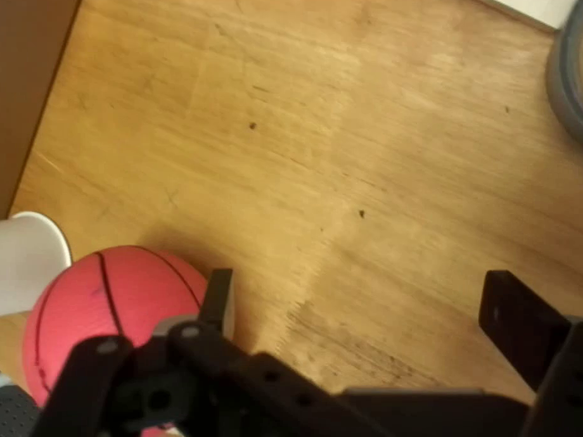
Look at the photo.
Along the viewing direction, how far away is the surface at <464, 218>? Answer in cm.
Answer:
26.3 cm.
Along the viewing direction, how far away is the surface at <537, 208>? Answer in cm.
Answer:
24.9 cm.
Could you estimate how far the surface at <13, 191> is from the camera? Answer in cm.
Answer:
40.0 cm.
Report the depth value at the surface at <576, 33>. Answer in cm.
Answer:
20.8 cm.
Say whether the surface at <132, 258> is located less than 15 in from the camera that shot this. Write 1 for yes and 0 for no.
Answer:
1
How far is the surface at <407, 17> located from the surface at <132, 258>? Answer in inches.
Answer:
8.2 in.
